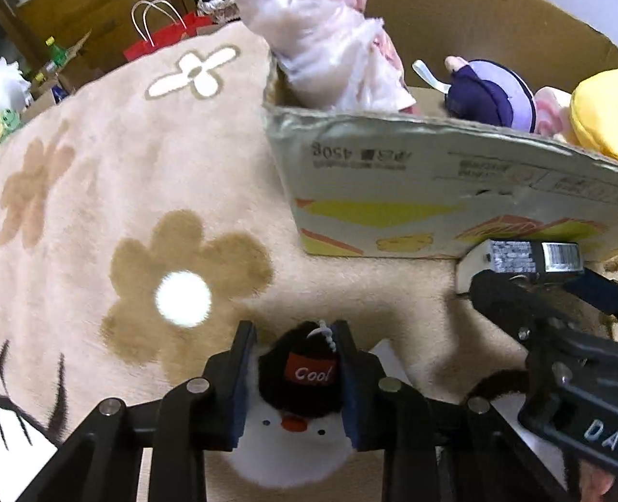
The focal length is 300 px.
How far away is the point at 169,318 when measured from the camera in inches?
6.15

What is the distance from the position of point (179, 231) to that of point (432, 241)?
0.477 ft

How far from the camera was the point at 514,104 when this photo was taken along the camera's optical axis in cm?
12.5

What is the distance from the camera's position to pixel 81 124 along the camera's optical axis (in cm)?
22.3

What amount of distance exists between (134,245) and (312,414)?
154mm

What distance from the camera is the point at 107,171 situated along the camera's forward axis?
0.197 meters

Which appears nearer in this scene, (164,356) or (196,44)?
(164,356)

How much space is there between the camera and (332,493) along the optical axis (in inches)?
4.70

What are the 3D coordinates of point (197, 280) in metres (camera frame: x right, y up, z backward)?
(-0.065, -0.017, -0.163)

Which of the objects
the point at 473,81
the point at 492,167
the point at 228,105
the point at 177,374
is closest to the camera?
the point at 492,167

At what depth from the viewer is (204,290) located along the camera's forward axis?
16.1 centimetres

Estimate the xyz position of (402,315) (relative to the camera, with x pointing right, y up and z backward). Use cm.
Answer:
(5.0, -3.4, -15.0)

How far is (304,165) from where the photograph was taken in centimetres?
7.4

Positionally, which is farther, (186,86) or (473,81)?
(186,86)

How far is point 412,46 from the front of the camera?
0.513ft

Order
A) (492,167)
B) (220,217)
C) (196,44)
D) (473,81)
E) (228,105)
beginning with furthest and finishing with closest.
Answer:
(196,44), (228,105), (220,217), (473,81), (492,167)

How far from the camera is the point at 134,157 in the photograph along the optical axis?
0.654ft

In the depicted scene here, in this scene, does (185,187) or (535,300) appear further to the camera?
(185,187)

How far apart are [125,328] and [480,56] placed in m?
0.298

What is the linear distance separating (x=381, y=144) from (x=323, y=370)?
0.242 feet

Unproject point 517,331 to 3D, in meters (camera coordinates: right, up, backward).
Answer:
(0.066, -0.025, -0.074)

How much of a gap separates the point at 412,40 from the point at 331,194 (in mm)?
151

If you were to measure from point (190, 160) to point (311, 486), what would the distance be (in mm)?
221
